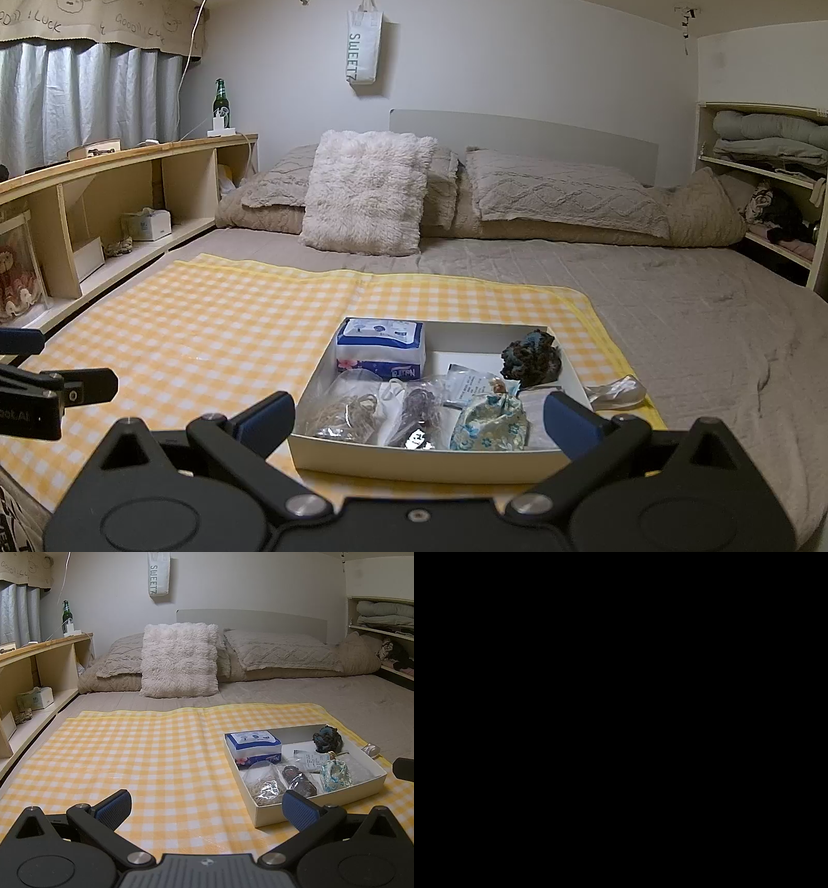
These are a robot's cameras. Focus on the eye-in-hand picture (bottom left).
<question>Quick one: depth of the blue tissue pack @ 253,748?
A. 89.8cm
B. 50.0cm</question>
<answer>B.</answer>
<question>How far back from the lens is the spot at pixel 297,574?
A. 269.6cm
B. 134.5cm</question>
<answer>B.</answer>
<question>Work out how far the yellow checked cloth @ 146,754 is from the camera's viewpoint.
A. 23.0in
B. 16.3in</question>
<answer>A.</answer>
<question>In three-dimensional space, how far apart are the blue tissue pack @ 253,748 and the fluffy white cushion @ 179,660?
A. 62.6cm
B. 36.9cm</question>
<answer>A.</answer>
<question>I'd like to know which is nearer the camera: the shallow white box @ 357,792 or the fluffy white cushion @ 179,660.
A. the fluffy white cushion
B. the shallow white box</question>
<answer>B.</answer>
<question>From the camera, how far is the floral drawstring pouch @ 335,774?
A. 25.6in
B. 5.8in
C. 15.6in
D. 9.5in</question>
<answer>C.</answer>
